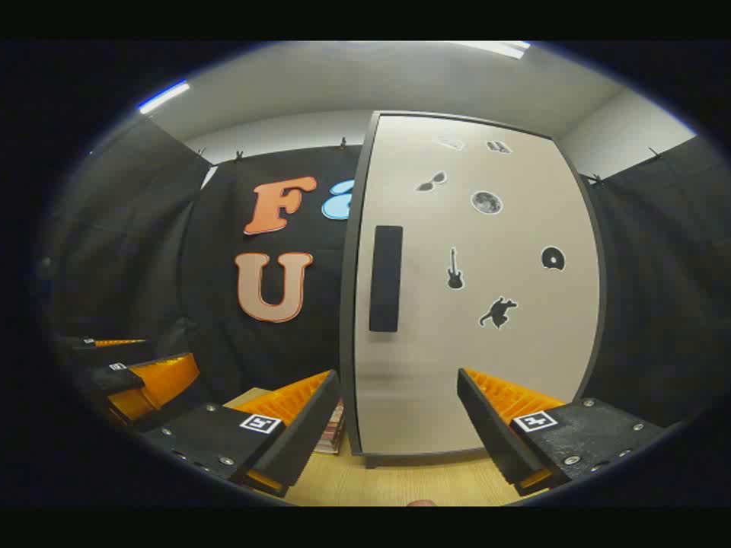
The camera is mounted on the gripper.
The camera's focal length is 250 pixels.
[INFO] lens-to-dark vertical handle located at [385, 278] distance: 28.7 cm
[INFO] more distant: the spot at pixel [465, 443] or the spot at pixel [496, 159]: The spot at pixel [496, 159]
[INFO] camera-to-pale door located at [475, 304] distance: 28.1 cm
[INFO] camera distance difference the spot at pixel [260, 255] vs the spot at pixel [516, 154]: 55.7 cm
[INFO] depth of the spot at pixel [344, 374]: 28.2 cm
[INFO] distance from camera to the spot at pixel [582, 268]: 26.1 cm
